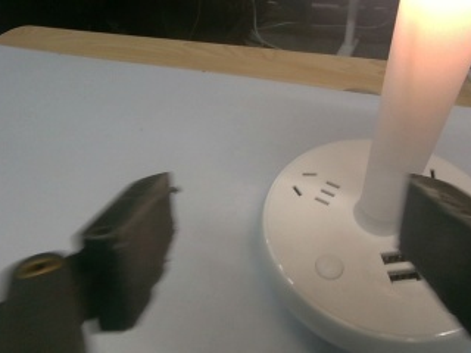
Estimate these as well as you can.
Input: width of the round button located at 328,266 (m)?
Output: 0.012 m
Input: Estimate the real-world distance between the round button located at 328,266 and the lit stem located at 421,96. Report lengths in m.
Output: 0.081 m
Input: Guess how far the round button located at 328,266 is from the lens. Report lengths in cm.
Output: 14.2 cm
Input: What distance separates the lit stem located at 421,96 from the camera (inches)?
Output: 3.8 in
